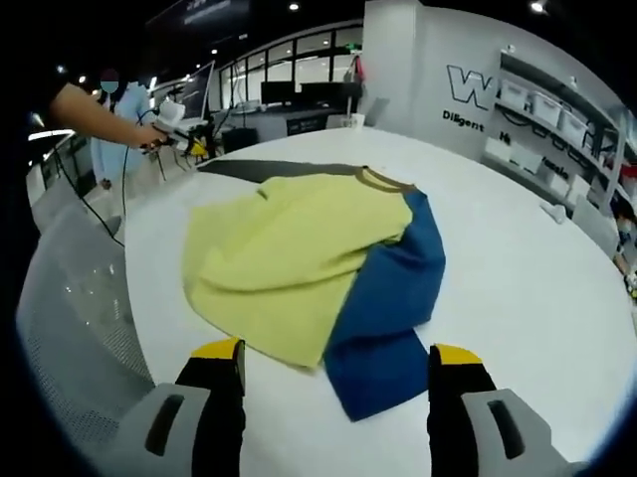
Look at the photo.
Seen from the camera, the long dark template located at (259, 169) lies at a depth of 475 mm.
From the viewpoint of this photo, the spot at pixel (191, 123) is 542 mm away.
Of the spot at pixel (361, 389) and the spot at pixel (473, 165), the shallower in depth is the spot at pixel (361, 389).
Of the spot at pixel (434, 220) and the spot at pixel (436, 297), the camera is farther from the spot at pixel (434, 220).
